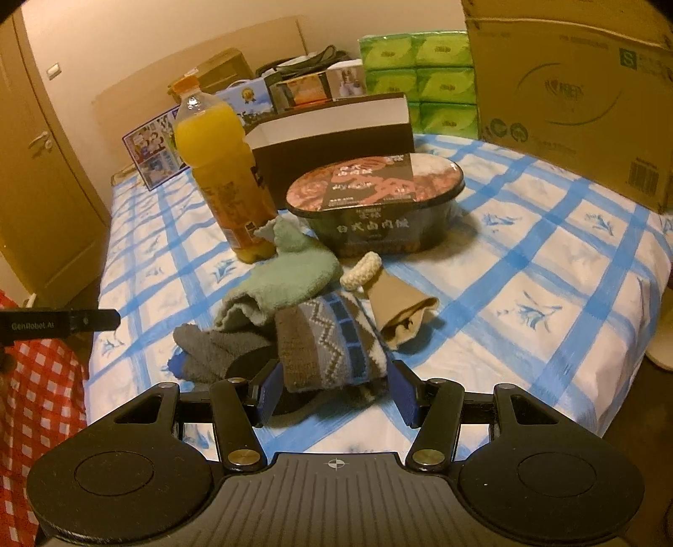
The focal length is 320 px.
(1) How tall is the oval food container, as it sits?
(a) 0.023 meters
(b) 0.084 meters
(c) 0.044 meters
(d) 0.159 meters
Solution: (b) 0.084 meters
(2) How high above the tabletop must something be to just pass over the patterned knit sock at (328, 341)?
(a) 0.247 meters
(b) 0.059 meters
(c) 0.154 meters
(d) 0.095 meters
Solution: (b) 0.059 meters
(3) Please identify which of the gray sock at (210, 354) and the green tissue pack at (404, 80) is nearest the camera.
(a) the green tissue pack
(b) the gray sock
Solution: (b) the gray sock
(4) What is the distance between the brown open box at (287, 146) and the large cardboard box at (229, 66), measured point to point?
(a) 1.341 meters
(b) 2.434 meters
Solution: (a) 1.341 meters
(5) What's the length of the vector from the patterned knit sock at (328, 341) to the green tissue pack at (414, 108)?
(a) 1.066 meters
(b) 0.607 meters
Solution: (b) 0.607 meters
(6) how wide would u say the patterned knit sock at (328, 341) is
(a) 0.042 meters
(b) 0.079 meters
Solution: (b) 0.079 meters
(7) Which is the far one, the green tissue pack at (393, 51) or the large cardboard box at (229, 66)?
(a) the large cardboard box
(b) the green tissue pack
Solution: (a) the large cardboard box
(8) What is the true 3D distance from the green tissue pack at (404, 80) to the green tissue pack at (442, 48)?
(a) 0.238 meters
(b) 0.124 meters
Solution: (b) 0.124 meters
